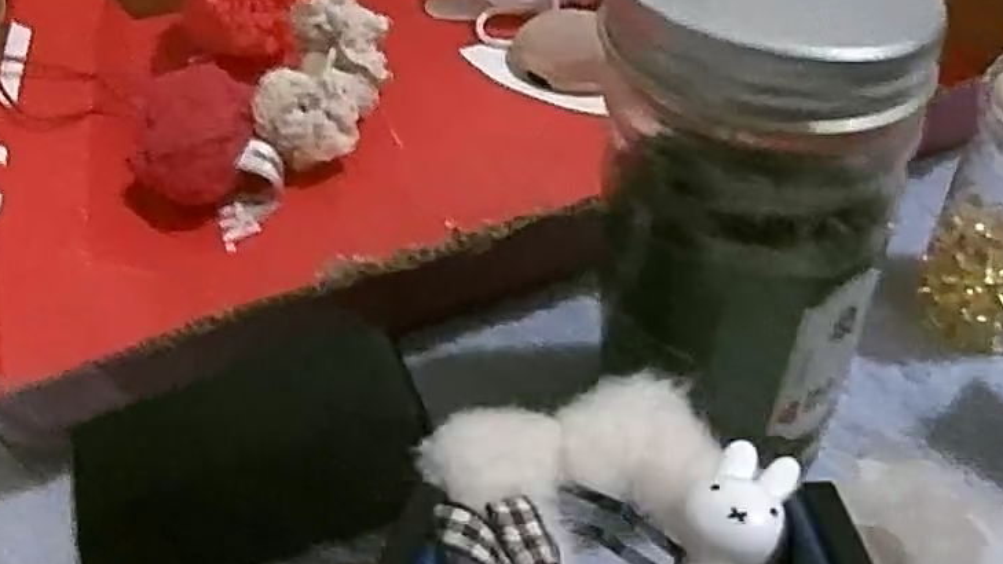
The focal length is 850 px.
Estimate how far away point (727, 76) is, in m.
0.117
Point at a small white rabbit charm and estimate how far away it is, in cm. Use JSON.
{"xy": [731, 517], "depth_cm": 11.1}
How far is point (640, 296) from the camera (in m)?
0.160
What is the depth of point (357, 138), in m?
0.269
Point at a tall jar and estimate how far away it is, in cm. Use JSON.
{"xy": [769, 52], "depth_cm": 11.3}
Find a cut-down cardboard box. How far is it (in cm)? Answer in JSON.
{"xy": [66, 300], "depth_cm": 20.9}
